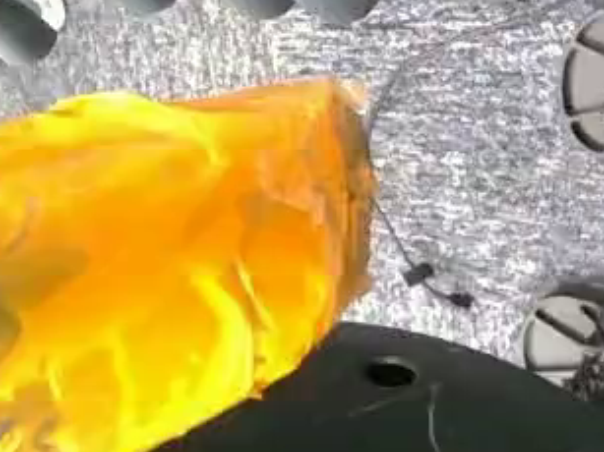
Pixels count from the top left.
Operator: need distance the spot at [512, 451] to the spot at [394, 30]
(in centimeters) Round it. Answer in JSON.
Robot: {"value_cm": 53}
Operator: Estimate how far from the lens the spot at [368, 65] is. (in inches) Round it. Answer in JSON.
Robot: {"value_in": 25}
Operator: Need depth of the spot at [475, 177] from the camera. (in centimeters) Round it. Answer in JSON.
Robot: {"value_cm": 63}
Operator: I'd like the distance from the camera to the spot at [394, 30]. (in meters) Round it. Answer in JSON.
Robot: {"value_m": 0.62}
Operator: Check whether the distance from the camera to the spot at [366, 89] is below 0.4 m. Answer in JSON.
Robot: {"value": false}
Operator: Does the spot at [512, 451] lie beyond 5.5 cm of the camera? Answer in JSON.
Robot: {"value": true}
